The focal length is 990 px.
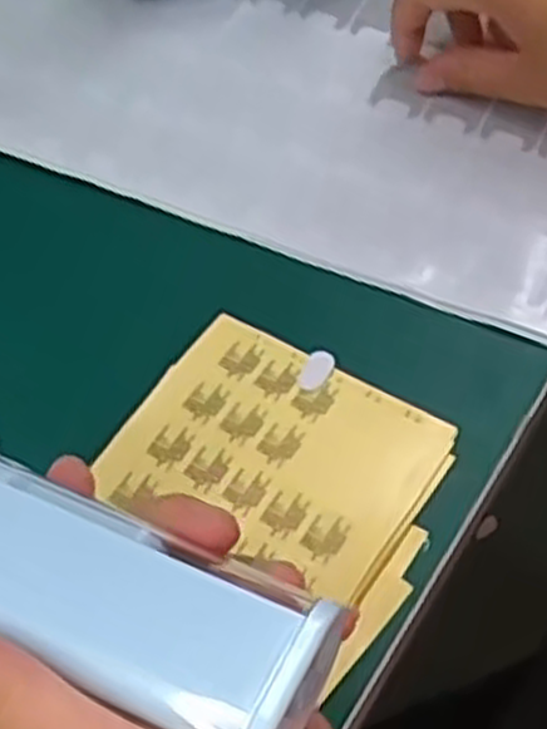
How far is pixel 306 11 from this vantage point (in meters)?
0.47

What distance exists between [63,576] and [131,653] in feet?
0.07

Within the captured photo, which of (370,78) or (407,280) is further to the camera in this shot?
(370,78)

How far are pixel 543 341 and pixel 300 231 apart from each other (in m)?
0.11

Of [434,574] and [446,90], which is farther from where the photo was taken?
[446,90]

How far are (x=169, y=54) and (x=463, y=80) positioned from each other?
13.6 cm

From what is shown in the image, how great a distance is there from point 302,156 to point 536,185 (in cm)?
10.0

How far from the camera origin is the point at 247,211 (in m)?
0.42

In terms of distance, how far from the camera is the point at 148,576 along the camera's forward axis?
20.8cm

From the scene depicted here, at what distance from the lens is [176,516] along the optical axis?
222 mm

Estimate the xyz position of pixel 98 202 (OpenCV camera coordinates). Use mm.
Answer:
(-73, -68, 436)

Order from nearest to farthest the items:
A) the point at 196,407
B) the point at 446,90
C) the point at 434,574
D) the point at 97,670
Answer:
the point at 97,670, the point at 434,574, the point at 196,407, the point at 446,90

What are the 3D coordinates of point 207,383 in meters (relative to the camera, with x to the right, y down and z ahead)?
(-0.024, 0.007, 0.378)

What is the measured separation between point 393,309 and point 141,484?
119 millimetres

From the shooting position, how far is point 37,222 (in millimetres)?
437

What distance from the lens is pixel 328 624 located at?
203mm

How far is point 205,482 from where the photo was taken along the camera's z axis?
0.35 meters

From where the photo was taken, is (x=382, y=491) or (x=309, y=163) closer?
(x=382, y=491)

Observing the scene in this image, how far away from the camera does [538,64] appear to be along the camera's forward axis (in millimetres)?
391

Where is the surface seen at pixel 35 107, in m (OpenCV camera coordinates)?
(-0.104, -0.114, 0.465)

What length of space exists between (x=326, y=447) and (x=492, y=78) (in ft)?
0.56

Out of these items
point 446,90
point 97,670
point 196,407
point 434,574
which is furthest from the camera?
point 446,90

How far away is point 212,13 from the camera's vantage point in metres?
0.48
